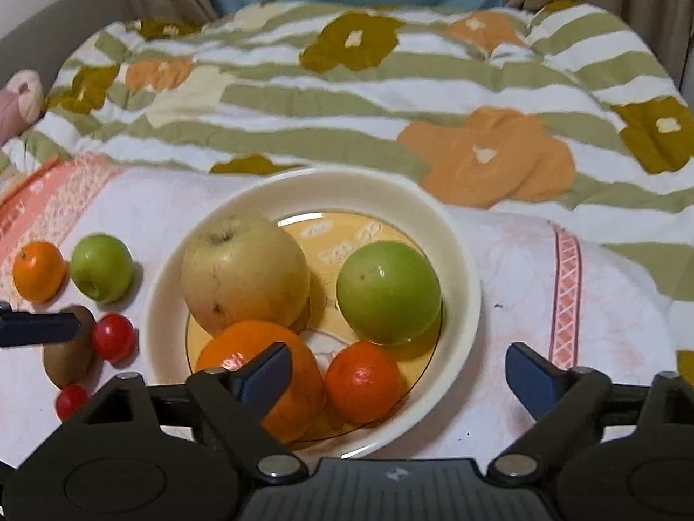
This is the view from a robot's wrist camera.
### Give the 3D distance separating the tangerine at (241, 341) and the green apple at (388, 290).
about 7.2 cm

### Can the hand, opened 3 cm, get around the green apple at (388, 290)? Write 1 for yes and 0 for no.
0

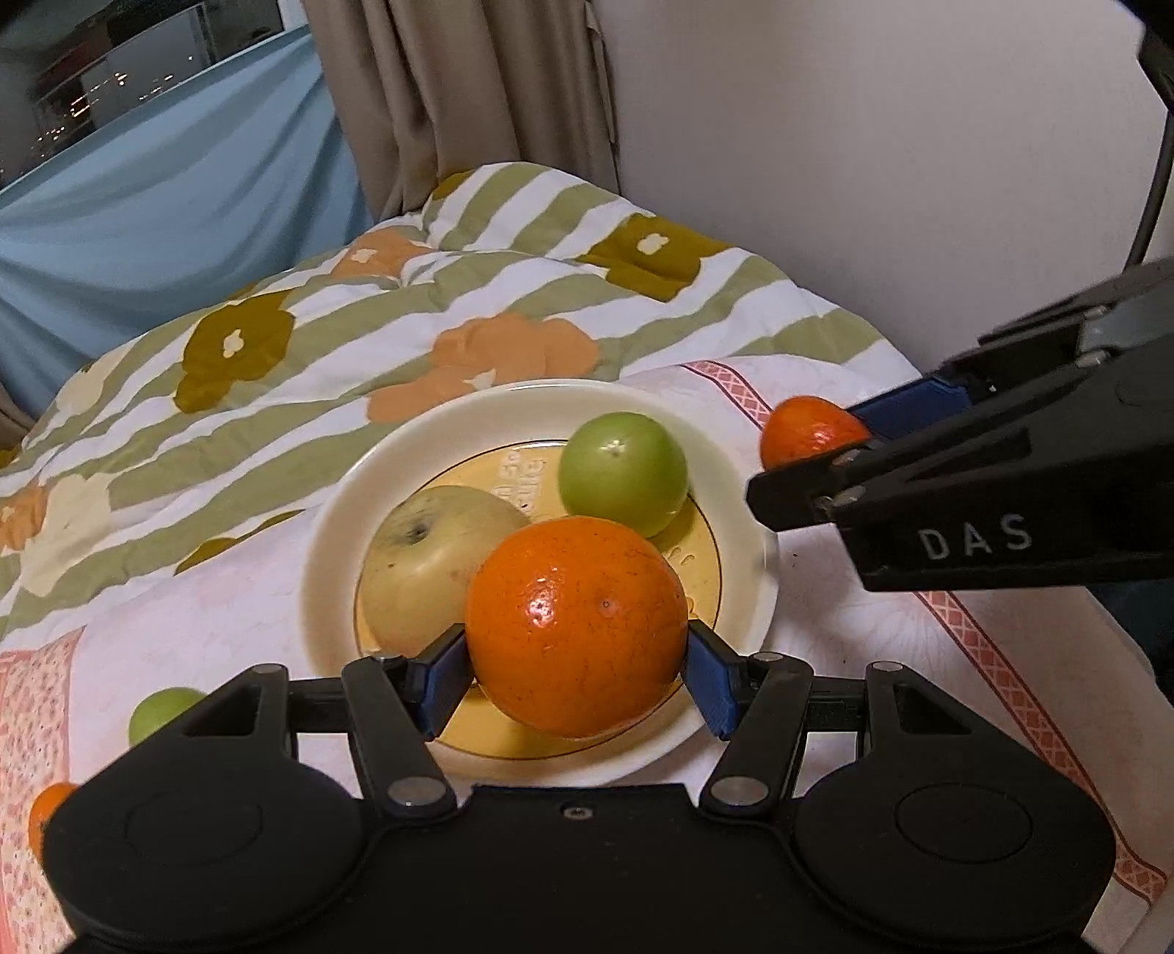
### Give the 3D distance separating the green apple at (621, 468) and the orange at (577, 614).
about 9.5 cm

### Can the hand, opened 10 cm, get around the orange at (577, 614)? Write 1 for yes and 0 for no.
1

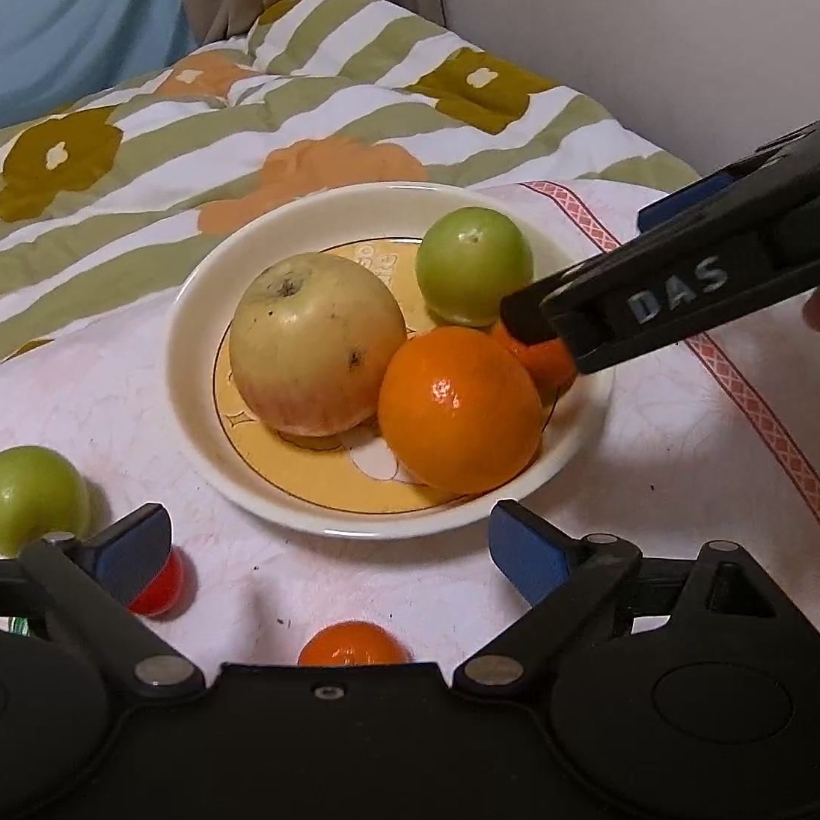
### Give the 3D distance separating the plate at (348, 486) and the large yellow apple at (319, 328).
about 6.6 cm

